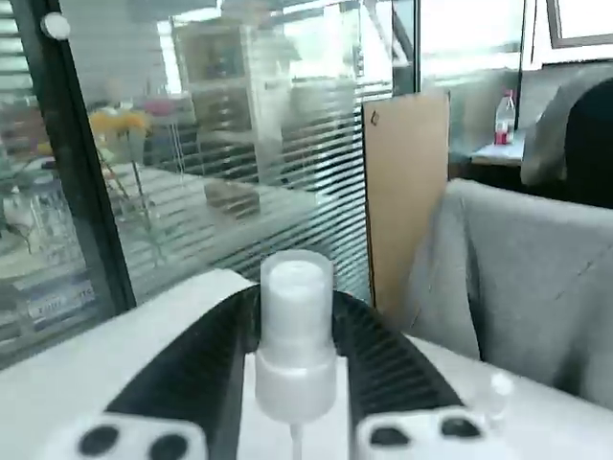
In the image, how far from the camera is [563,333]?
457mm

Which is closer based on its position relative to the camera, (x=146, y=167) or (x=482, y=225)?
(x=482, y=225)

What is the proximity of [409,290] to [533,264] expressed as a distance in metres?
0.190

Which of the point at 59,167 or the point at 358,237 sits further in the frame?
the point at 358,237

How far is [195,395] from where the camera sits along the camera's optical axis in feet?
0.278

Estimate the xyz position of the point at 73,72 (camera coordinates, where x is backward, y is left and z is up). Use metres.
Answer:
(-0.583, 0.327, 0.212)

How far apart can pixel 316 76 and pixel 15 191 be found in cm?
58.8

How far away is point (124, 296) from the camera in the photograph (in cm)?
70.0

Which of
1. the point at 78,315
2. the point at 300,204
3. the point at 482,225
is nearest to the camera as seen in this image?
the point at 482,225

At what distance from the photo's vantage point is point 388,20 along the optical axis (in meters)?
1.025

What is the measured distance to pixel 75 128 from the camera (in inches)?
23.76

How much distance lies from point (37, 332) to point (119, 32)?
0.444m

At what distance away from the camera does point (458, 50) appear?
126.2cm

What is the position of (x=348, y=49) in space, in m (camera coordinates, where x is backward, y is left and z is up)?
(-0.955, -0.071, 0.399)

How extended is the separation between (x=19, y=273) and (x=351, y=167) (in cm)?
69.6

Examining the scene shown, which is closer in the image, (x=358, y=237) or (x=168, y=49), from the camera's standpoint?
(x=168, y=49)

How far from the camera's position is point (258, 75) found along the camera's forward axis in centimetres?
80.3

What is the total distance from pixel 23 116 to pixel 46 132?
0.033 m

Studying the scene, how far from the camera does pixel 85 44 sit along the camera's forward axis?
587 mm

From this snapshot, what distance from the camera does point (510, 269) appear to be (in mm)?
484

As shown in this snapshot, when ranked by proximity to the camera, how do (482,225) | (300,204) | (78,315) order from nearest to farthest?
(482,225), (78,315), (300,204)

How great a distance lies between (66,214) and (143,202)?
0.110 meters

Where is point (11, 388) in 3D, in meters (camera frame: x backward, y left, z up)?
(-0.530, 0.375, -0.195)
